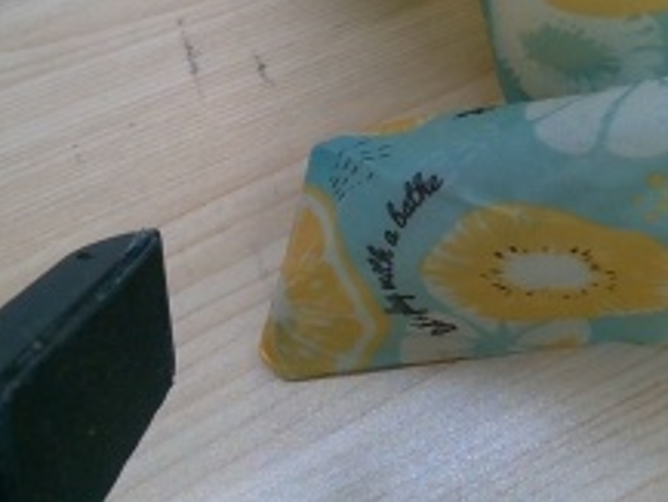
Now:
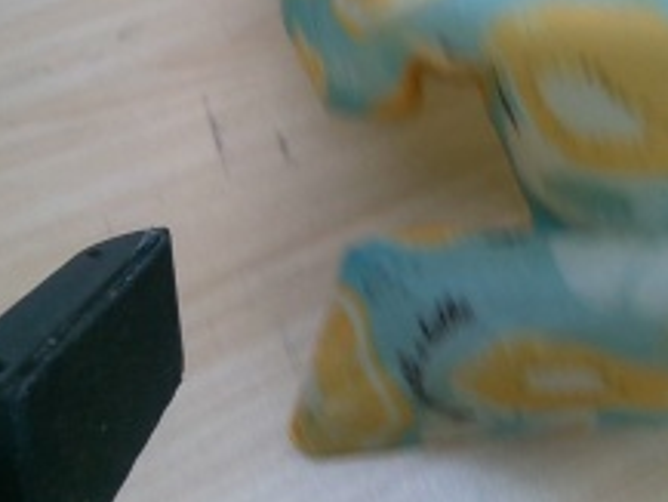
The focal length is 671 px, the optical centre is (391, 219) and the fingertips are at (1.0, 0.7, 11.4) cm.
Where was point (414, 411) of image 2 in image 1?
[390, 324]
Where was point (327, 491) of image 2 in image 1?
[303, 415]
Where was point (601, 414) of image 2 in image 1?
[596, 328]
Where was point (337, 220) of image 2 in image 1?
[315, 139]
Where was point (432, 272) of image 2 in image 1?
[401, 153]
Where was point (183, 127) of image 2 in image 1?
[156, 52]
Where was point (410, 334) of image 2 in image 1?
[380, 222]
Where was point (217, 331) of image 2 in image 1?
[187, 256]
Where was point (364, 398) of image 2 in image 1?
[336, 311]
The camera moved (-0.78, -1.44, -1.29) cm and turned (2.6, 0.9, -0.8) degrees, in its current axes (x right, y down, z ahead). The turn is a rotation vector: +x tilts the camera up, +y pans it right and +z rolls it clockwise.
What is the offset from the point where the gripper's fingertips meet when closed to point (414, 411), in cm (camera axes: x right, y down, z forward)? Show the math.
In image 1: (390, 324)
Lens distortion: small
Without the rotation = (390, 324) rotated by (-2.6, -0.9, 0.8) degrees = (378, 355)
Parallax in y = 355 - 411 = -56 px
Pixels from centre = 355 - 219 = 136 px
Depth = (focal length * move down - pixels from centre * move ahead) / parallax = (671 * (-1.44) - 136 * (-1.29)) / (-56) = (-966.24 - (-175.44)) / (-56) = -790.8 / (-56) = 14.1 cm
Right of the camera = (x - centre x) * depth / focal length = (414 - 391) * 14.1 / 671 = 0.5 cm
Down from the camera = (y - centre y) * depth / focal length = (411 - 219) * 14.1 / 671 = 4.0 cm
From the fingertips = (right, down, depth) - fingertips = (0.5, 4.0, 14.1) - (1.0, 0.7, 11.4) = (-0.5, 3.3, 2.7) cm
Between the fingers? no
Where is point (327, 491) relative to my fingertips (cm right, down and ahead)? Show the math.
In image 1: (303, 415)
Lens distortion: small
Without the rotation = (303, 415) rotated by (-2.6, -0.9, 0.8) degrees = (288, 448)
Parallax in y = 448 - 491 = -43 px
Pixels from centre = 448 - 219 = 229 px
Depth = (focal length * move down - pixels from centre * move ahead) / parallax = (671 * (-1.44) - 229 * (-1.29)) / (-43) = (-966.24 - (-295.41)) / (-43) = -670.83 / (-43) = 15.6 cm
Right of the camera = (x - centre x) * depth / focal length = (327 - 391) * 15.6 / 671 = -1.5 cm
Down from the camera = (y - centre y) * depth / focal length = (491 - 219) * 15.6 / 671 = 6.3 cm
From the fingertips = (right, down, depth) - fingertips = (-1.5, 6.3, 15.6) - (1.0, 0.7, 11.4) = (-2.5, 5.6, 4.2) cm
Between the fingers? no
